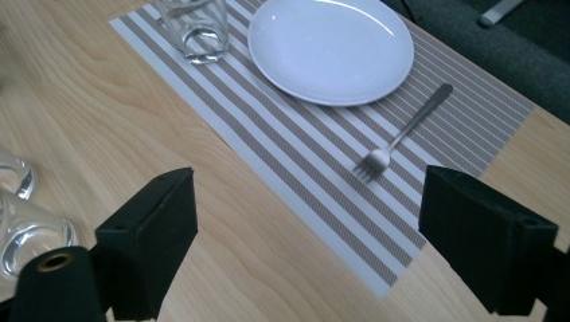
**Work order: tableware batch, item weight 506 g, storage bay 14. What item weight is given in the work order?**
The item weight is 506 g.

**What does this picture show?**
It shows a simple place setting and some clear glasses on a light wooden table, seen between two black gripper fingers.

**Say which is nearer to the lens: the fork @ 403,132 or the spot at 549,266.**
spot at 549,266

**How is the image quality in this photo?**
A bit soft and grainy

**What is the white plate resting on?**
A striped placemat

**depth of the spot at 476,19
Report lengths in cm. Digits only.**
137.7

